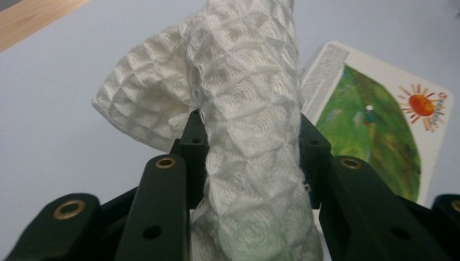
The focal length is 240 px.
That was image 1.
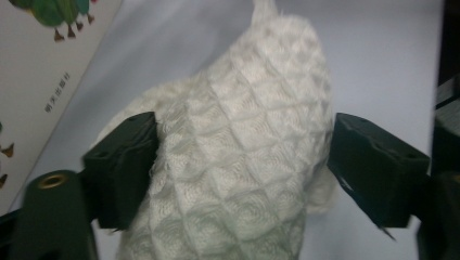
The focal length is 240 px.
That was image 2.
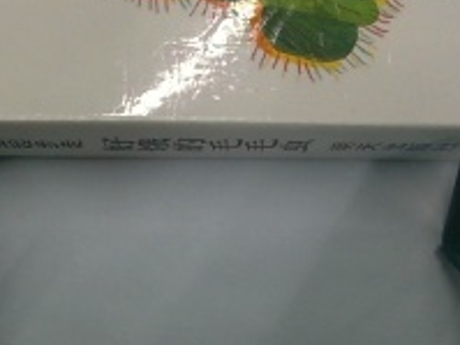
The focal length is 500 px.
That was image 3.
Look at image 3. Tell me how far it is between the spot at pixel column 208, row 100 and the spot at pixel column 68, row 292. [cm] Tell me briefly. Straight line: 4.4 centimetres.
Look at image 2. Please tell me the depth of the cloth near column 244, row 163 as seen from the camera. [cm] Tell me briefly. About 6.9 centimetres from the camera.
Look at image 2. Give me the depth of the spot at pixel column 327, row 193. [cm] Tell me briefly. Close to 11.3 centimetres.
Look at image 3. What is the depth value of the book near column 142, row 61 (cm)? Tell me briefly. Estimated at 8.1 centimetres.
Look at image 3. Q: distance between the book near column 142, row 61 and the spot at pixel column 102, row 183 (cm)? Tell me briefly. approx 2.9 centimetres
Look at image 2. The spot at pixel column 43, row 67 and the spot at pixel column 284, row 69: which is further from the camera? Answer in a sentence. The spot at pixel column 43, row 67 is more distant.
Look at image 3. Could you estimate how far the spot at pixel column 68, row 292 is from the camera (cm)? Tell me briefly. Roughly 9.1 centimetres from the viewpoint.
